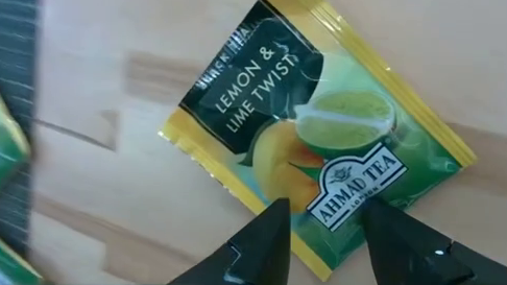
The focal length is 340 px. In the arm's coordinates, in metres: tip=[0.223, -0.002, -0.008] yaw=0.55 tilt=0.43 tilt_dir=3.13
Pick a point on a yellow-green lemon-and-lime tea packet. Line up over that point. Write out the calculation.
Yellow-green lemon-and-lime tea packet: pixel (315, 150)
Going straight down, the gripper lands at: (335, 219)
Gap right in the image ≈ -0.005 m
Gap up in the image ≈ 0.022 m
Image right, in the arm's axes = (cos(yaw), sin(yaw)) = (cos(0.55), sin(0.55)) = (0.853, 0.523)
Image up, in the arm's axes = (-sin(yaw), cos(yaw)) = (-0.523, 0.853)
Move = gap right · image right + gap up · image up = -0.005 · (0.853, 0.523) + 0.022 · (-0.523, 0.853) = (-0.016, 0.016) m
Goal = tip + move = (0.223, -0.002) + (-0.016, 0.016) = (0.207, 0.014) m
Length of the move = √((-0.016)² + 0.016²) = 0.023 m
Lined up to begin with (within 0.02 m)? 0.023 ≥ 0.02, so no
